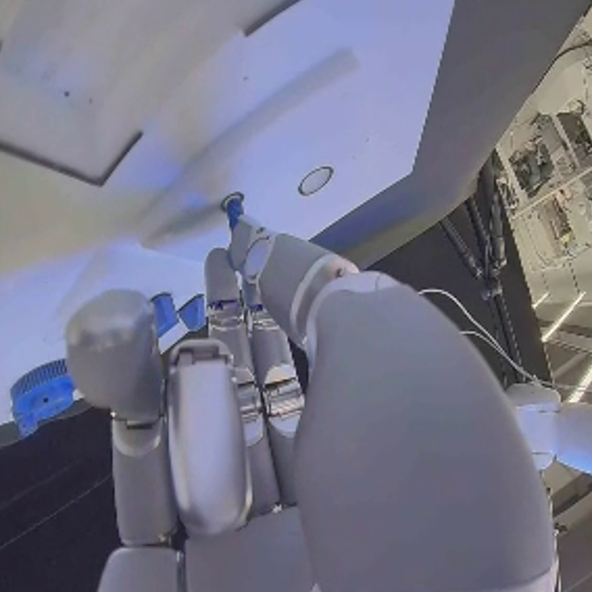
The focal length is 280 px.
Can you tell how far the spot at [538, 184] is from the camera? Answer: 2.443 metres
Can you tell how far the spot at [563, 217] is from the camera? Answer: 2.331 metres
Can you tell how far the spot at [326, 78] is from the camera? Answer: 0.099 metres
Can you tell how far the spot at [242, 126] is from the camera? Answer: 0.100 metres
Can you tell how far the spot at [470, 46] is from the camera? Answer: 0.111 metres
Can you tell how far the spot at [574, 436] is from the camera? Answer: 0.271 metres
